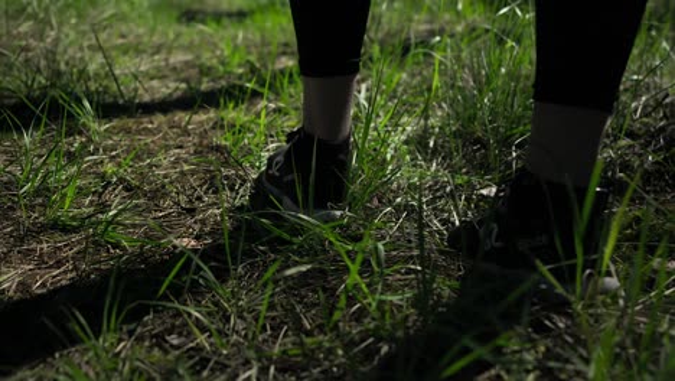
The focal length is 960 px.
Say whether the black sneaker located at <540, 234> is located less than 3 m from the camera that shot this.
yep
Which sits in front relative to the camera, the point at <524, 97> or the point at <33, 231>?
point at <33, 231>
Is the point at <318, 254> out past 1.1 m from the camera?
yep
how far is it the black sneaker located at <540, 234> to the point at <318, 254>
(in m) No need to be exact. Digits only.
0.3
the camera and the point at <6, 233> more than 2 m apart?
nope
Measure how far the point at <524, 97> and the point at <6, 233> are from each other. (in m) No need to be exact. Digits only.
0.9
